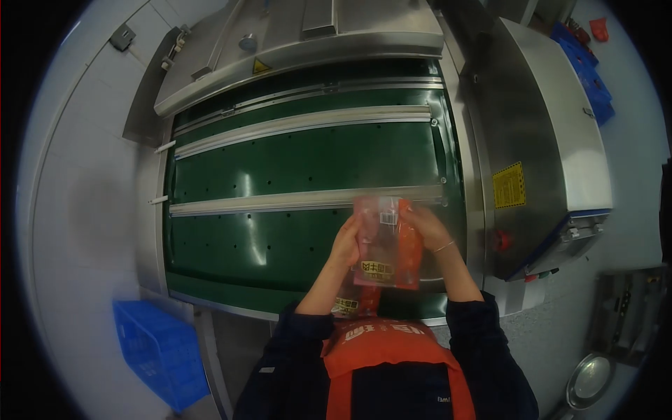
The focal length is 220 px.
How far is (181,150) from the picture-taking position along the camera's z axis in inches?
29.48

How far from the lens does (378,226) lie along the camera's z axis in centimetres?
44.9

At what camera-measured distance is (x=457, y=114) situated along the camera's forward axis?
1.892 feet

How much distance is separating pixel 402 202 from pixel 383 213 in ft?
0.168

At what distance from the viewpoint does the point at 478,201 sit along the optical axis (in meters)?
0.577

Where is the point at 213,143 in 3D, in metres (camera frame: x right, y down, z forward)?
(-0.548, -0.285, 0.730)

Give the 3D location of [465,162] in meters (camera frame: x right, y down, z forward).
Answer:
(0.359, -0.154, 0.577)

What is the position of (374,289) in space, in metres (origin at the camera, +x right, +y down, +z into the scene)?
(0.077, 0.221, 0.590)

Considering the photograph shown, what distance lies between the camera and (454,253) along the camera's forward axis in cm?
38.7

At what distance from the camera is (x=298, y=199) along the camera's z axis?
2.106 ft

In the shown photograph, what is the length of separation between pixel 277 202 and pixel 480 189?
634 millimetres

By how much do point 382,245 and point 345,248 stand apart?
0.079 metres

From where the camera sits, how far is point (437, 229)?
1.317ft

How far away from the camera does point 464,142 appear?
57.6 centimetres

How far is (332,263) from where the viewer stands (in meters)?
0.440
